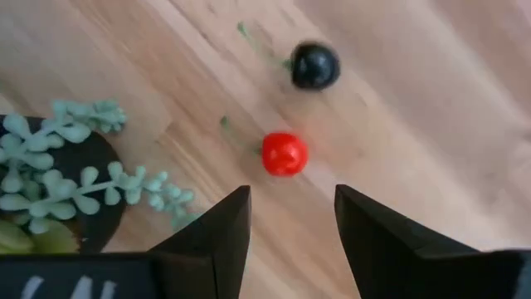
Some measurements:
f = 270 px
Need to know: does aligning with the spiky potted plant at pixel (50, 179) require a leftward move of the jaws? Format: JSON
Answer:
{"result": true}
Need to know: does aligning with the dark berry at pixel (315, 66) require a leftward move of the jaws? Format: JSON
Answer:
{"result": false}
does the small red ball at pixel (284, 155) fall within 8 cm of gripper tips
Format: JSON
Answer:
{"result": true}
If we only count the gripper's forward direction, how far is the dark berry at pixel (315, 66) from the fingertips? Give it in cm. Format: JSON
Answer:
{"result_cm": 3.3}
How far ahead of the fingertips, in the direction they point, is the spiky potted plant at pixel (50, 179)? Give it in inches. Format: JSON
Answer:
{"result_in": 0.4}
